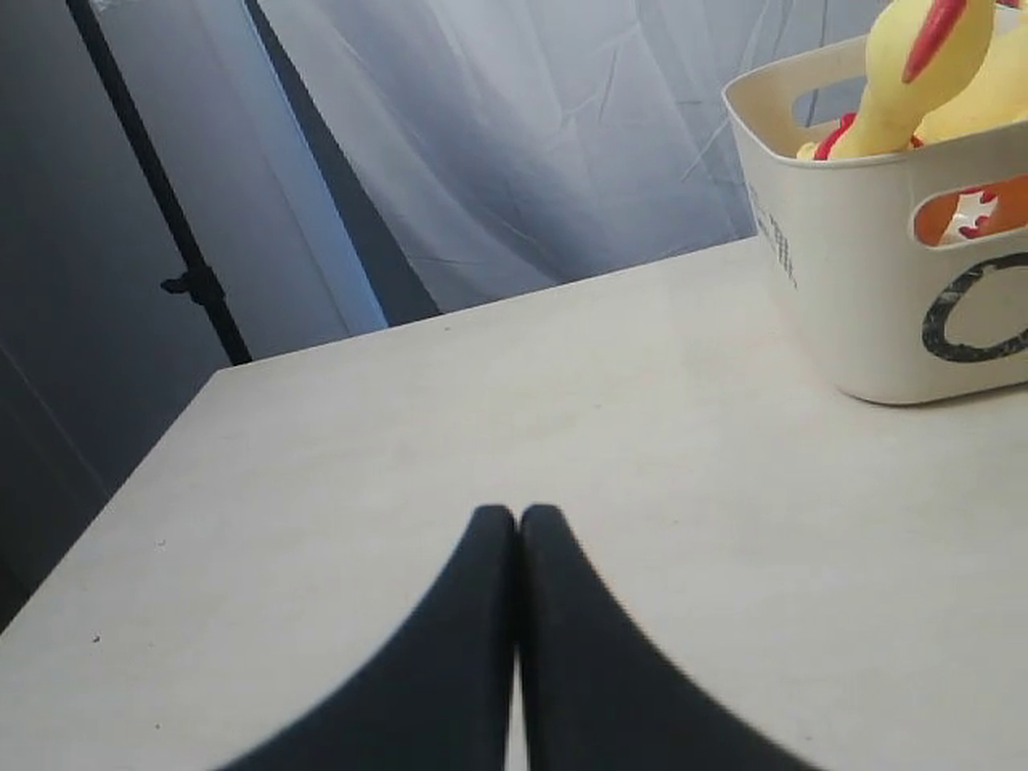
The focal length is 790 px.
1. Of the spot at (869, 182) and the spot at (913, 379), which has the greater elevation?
The spot at (869, 182)
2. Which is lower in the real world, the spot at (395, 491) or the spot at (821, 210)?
The spot at (395, 491)
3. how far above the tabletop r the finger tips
7.5 inches
